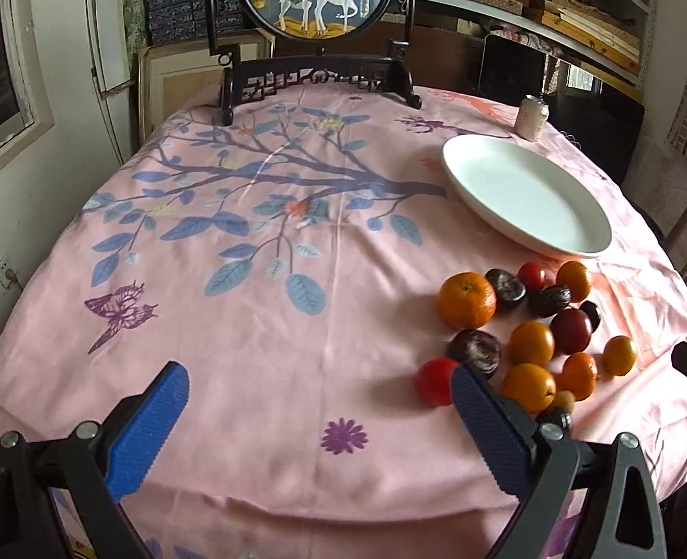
Question: Would you say the red tomato near (433, 382) or point (362, 542) is farther from the camera?
Answer: red tomato near (433, 382)

Question: Work out which of point (230, 190) and point (127, 351) is closer to the camera.
Answer: point (127, 351)

Question: camera to point (335, 386) distance pls
Answer in centimeters. Round it.
Answer: 20

Question: How far away does point (412, 370) sit from the point where this was shot? Answer in centimeters. Round it.
Answer: 21

Question: Straight-line distance, the red tomato near (433, 382) to point (362, 542)? Answer in centimeters. Round it.
Answer: 10

